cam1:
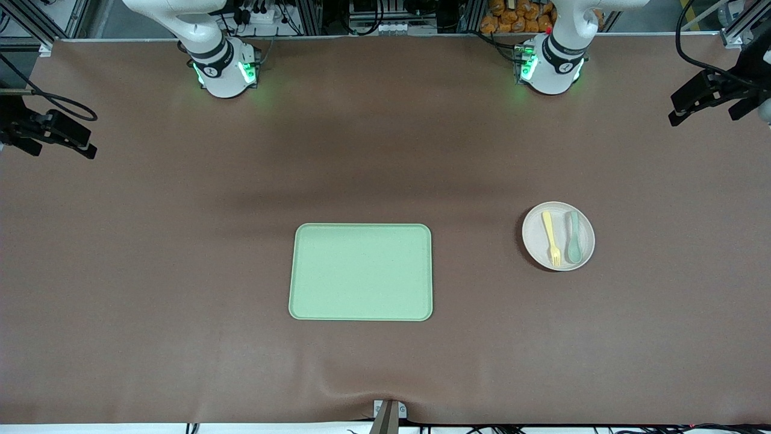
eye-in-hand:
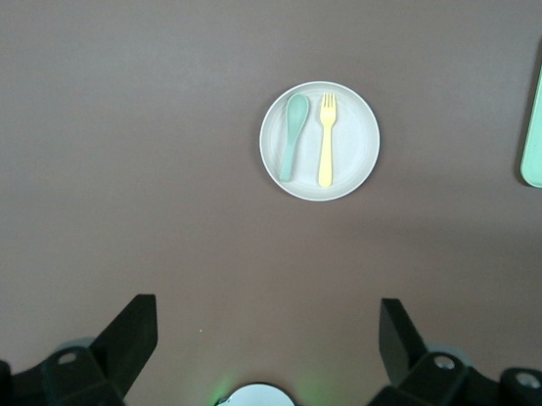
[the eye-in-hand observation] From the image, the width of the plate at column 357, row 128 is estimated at 20.3 cm.
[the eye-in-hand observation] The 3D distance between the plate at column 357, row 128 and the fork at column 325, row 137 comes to 5.7 cm.
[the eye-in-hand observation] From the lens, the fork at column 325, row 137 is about 64.6 cm away.
